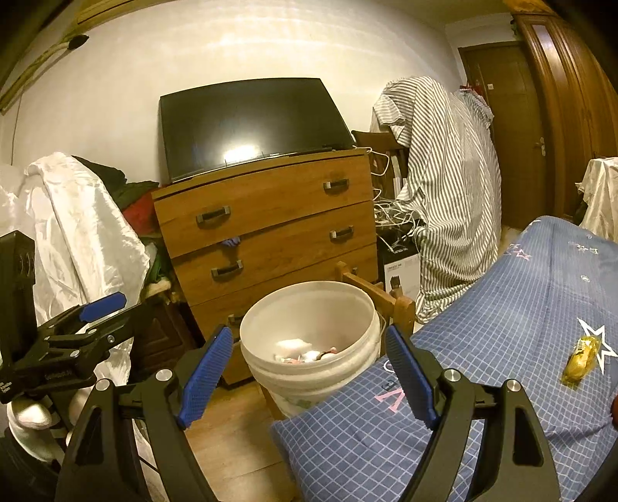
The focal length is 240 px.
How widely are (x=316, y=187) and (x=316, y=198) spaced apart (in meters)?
0.037

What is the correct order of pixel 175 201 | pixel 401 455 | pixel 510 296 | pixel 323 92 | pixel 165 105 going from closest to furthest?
pixel 401 455 → pixel 510 296 → pixel 175 201 → pixel 165 105 → pixel 323 92

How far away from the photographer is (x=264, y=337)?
442mm

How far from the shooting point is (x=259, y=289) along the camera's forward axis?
77.3 cm

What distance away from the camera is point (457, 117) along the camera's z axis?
103.6cm

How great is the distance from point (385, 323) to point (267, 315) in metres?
0.226

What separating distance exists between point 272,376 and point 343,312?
0.220 m

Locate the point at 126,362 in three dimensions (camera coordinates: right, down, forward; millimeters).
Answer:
(-569, 308, 542)

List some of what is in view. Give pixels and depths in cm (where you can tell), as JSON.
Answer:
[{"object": "yellow wrapper", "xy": [581, 357]}, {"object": "blue checked bedspread", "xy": [502, 347], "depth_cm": 25.8}]

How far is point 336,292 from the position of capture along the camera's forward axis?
0.473m

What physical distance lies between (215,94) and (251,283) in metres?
0.812

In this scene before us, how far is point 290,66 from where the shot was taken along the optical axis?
90.7cm

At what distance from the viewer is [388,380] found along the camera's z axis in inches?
10.33

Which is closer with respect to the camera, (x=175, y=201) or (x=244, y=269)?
(x=175, y=201)

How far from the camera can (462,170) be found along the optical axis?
102.7 cm

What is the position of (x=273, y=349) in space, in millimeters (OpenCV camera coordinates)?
(-69, 170, 458)

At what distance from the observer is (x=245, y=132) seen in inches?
31.99

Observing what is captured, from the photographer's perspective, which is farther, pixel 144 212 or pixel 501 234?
pixel 501 234
